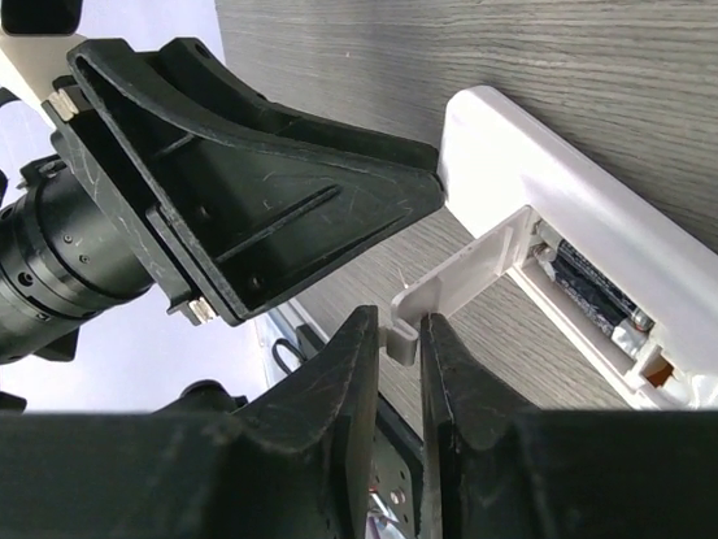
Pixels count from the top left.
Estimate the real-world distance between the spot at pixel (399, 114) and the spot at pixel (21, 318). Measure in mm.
177 mm.
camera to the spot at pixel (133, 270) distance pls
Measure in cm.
22.1 cm.
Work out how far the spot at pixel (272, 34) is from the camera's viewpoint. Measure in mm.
386 mm.
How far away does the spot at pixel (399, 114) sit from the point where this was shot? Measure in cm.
25.5 cm.
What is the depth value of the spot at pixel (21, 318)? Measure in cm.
23.3 cm.
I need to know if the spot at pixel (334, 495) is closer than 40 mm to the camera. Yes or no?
No.
